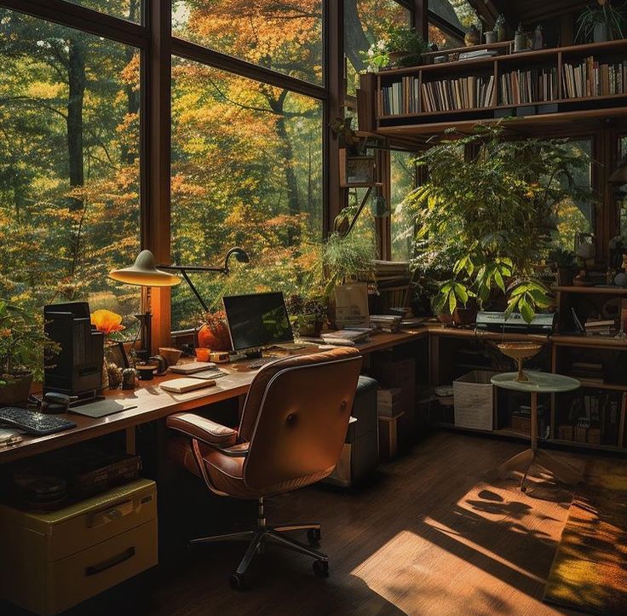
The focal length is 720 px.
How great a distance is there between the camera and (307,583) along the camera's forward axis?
298 centimetres

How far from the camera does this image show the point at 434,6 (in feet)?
21.7

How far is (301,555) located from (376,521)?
522mm

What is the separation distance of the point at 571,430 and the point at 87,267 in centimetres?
339

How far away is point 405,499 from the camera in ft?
12.9

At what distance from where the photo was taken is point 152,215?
3.76m

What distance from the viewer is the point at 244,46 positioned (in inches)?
175

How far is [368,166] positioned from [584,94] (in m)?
1.51

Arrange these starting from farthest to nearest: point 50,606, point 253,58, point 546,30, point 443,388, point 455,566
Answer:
point 546,30 > point 443,388 > point 253,58 > point 455,566 > point 50,606

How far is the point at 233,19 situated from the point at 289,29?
64 cm

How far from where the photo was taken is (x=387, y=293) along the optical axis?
5609 millimetres

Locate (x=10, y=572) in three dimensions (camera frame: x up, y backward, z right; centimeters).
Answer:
(-92, -250, -106)

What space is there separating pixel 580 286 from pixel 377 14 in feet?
8.99

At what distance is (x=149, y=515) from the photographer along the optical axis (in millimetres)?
2779

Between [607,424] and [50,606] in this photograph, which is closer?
[50,606]

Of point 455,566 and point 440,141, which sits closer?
point 455,566

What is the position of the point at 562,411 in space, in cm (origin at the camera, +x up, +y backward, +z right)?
(-75, -514, 179)

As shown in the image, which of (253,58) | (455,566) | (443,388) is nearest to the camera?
(455,566)

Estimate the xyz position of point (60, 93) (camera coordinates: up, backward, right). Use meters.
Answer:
(0.96, -3.21, -1.14)

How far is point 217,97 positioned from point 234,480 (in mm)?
2391

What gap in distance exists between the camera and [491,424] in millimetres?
5078

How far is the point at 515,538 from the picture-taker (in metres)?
3.43

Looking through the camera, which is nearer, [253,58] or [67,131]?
[67,131]
